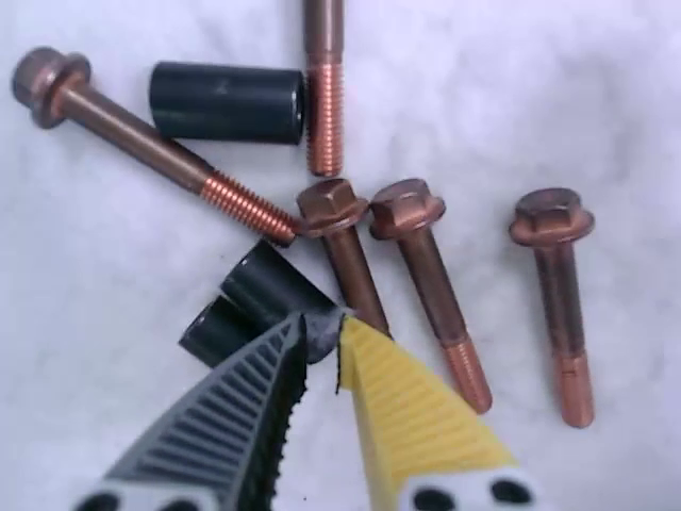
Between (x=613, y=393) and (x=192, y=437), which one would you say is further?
(x=613, y=393)

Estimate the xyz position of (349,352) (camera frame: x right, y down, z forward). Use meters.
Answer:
(0.002, 0.023, 0.114)

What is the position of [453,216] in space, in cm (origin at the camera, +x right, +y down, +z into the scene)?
(3.2, -1.1, 13.7)

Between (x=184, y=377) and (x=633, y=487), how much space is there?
6.09 inches

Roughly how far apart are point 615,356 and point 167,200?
14.3 centimetres

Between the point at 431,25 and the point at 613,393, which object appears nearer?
the point at 431,25

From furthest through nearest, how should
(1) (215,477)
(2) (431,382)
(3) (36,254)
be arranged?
(3) (36,254) > (2) (431,382) > (1) (215,477)

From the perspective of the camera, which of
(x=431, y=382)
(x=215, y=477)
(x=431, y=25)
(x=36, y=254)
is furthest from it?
(x=36, y=254)

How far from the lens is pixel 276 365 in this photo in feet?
0.348

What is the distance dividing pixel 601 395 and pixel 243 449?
0.399 feet

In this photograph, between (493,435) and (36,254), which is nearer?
(493,435)

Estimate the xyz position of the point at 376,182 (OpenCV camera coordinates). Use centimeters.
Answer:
(1.0, -2.1, 13.5)

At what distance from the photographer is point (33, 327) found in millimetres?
153

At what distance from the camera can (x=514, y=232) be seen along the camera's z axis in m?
0.127

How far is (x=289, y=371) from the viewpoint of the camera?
0.359 ft

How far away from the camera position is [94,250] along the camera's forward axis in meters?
0.145

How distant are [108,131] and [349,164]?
6.3cm

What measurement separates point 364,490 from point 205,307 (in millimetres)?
86

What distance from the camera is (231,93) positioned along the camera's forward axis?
11.7cm

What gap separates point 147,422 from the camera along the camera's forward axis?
0.535 ft

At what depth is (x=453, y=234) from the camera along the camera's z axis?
139 mm

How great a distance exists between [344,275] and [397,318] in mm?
26

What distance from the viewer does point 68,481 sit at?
17.2 cm
